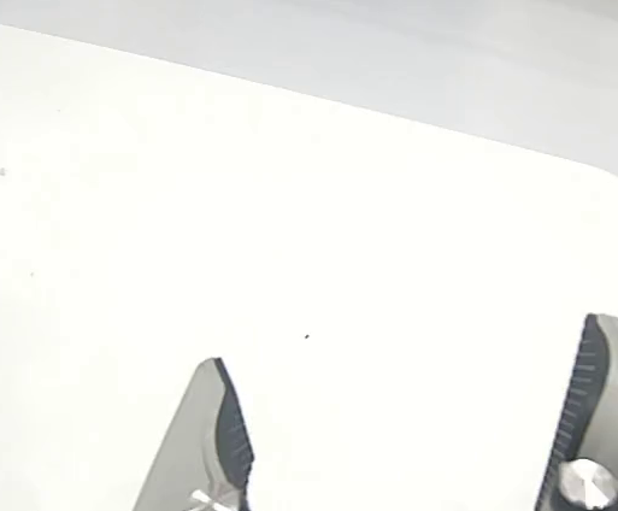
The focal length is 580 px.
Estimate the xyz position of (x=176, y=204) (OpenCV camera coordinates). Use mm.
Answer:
(-89, -35, 435)

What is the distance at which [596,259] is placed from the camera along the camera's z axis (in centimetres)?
41.6

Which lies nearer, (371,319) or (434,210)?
(371,319)

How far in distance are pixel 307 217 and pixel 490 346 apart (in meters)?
0.162

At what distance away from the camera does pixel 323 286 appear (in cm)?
38.5

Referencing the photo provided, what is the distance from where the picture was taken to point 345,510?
0.274 m

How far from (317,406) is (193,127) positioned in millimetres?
279

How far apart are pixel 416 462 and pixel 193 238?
21.5cm

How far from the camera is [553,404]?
32.4 cm

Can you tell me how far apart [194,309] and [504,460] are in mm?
206

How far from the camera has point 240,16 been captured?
218.9cm

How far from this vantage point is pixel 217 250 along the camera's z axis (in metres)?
0.404

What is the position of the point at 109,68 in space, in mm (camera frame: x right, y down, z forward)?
(-170, -162, 557)

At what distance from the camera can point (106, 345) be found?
1.128 ft

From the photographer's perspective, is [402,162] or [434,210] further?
[402,162]

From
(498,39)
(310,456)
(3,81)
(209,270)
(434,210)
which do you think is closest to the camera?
(310,456)

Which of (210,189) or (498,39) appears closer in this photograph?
(210,189)

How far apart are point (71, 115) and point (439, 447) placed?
0.393 meters

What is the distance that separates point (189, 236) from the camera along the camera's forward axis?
41.1 centimetres

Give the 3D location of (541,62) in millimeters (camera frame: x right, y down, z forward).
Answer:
(847, -690, 2106)

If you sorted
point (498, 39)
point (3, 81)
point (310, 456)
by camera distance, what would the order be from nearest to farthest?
point (310, 456) → point (3, 81) → point (498, 39)

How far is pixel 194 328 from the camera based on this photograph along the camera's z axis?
35.6 centimetres

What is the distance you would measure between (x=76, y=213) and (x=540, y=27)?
91.32 inches
